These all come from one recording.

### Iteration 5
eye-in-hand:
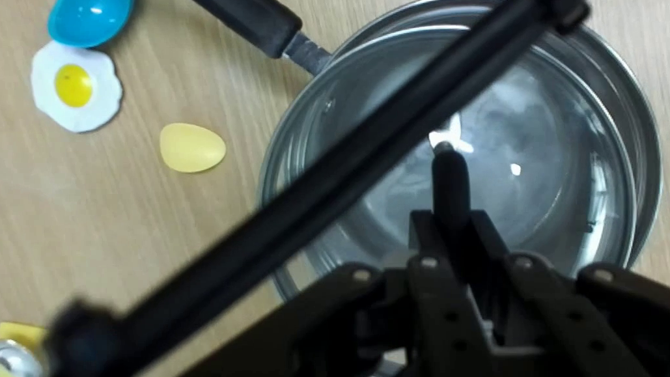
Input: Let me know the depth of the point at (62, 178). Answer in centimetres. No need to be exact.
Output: 38 cm
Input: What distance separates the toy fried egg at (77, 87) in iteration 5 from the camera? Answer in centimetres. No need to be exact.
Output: 35 cm

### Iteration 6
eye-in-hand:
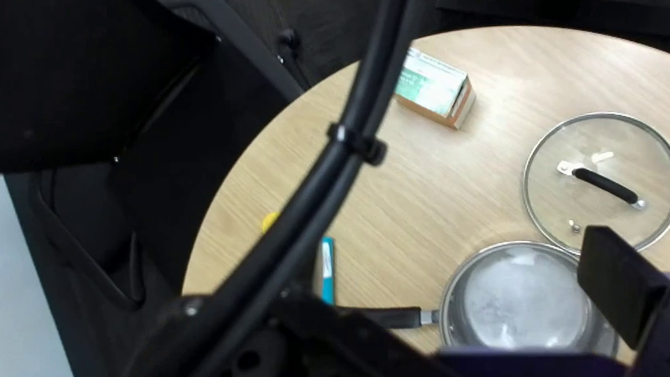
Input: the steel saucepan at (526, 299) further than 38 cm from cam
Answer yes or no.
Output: yes

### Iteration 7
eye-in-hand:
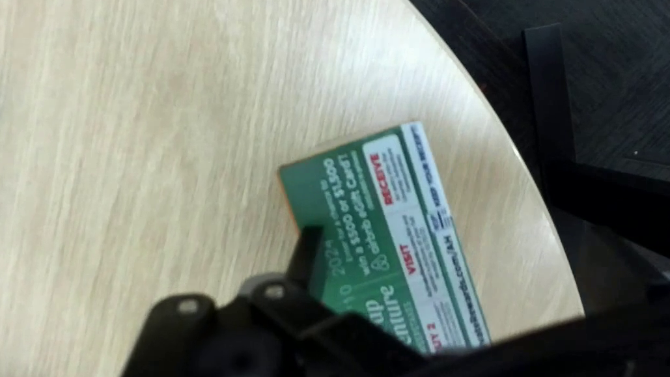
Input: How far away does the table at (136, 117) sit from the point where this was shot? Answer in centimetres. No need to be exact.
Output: 28 cm
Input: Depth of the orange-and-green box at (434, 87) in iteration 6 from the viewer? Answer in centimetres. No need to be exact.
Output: 49 cm

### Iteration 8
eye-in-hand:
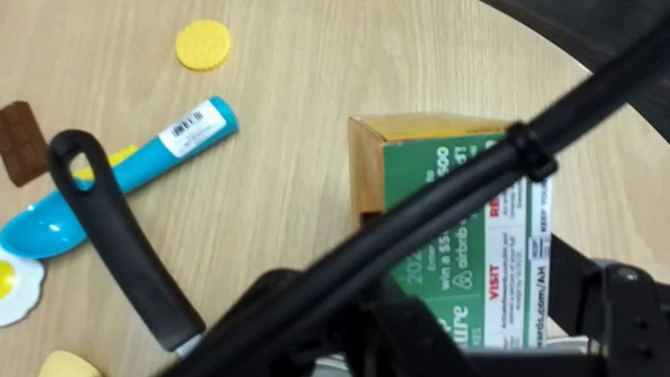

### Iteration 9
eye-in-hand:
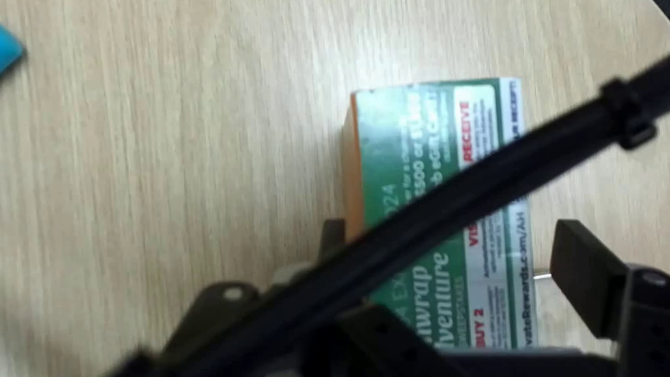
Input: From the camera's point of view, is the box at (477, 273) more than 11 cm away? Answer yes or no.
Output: yes
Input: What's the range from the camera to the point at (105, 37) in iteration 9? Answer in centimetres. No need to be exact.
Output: 25 cm
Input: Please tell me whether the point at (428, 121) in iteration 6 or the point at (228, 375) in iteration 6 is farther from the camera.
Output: the point at (428, 121) in iteration 6

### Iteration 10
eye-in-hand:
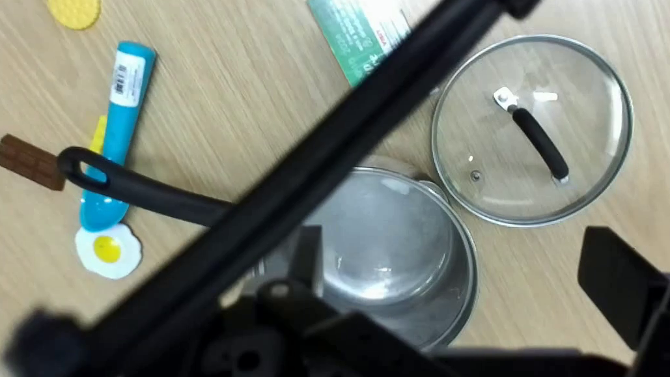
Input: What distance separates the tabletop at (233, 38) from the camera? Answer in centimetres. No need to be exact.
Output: 43 cm
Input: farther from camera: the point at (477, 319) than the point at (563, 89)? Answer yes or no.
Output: yes
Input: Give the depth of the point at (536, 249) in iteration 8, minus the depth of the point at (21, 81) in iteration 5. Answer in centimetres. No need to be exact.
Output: -23 cm
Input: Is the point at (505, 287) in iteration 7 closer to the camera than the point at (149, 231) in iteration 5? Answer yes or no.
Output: yes
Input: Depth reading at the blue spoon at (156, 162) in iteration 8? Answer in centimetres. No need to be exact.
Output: 35 cm
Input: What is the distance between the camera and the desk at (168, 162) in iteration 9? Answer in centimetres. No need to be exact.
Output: 26 cm
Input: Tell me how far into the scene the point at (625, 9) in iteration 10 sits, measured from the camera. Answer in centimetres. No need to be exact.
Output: 37 cm
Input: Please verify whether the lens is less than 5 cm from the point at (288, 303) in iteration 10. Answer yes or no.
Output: no
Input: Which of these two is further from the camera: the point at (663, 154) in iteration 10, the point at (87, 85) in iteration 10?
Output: the point at (87, 85) in iteration 10
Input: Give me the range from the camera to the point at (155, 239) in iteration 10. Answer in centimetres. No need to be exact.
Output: 50 cm
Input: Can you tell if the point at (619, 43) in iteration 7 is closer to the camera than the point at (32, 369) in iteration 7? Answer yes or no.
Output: no
